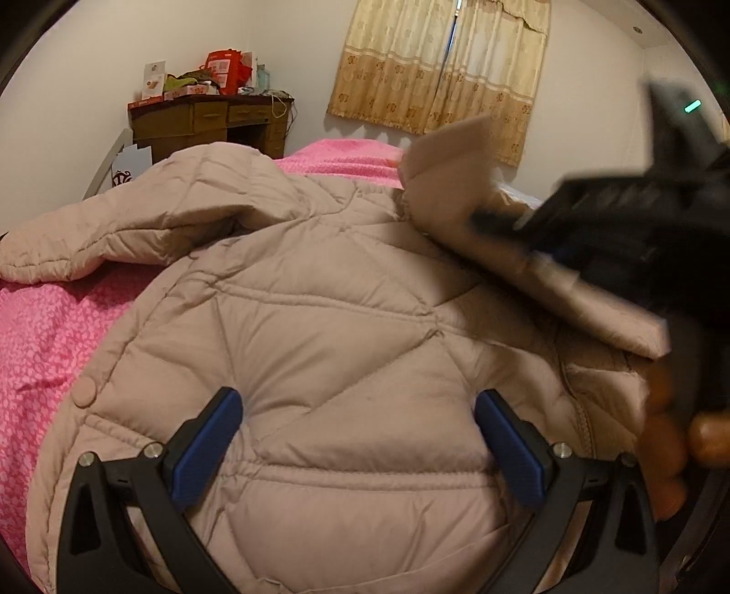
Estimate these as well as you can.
1. depth from camera for pixel <215, 333>
Report lengths in mm.
107
2. distance camera pixel <221, 284>
Report lengths in mm.
123
3. Depth check: is pixel <246, 362> in front of pixel <279, 155> from the camera's point of view? True or false?
true
